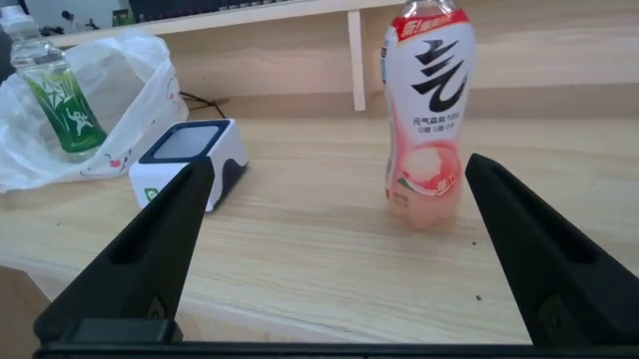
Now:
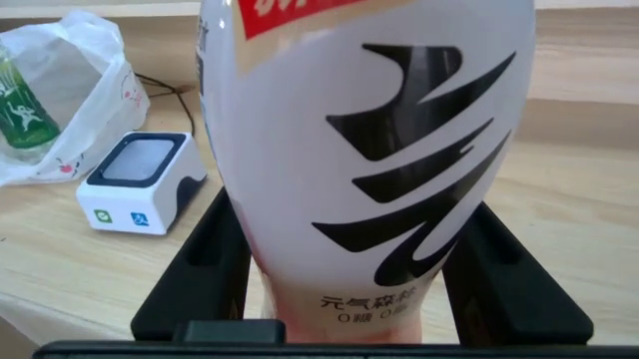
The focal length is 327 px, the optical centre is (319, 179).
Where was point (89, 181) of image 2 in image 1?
[141, 161]
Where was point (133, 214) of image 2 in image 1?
hidden
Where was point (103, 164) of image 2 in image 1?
[153, 147]
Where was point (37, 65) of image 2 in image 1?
[91, 81]
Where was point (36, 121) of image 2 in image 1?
[88, 126]
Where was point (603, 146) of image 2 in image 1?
out of view
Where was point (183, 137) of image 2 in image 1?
[227, 122]
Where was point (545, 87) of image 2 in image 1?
[580, 68]
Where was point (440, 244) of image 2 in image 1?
on the gripper
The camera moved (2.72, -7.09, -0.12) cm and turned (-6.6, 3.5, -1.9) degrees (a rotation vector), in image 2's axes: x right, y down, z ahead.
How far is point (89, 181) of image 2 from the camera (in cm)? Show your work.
Match in image 1: (141, 161)
Lens distortion: small
Without the rotation = (141, 161) rotated by (6.6, -3.5, 1.9) degrees = (113, 115)
Shift in y = 115 - 181 = -66 px
Pixels from centre = 115 - 179 = -64 px
Depth = (focal length * move down - pixels from centre * move ahead) / shift = (327 * (-7.09) - (-64) * (-0.12)) / (-66) = (-2318.43 - 7.68) / (-66) = -2326.11 / (-66) = 35.2 cm
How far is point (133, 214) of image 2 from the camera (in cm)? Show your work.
Match in image 1: hidden, so can't triangulate
Depth ≈ 33.8 cm
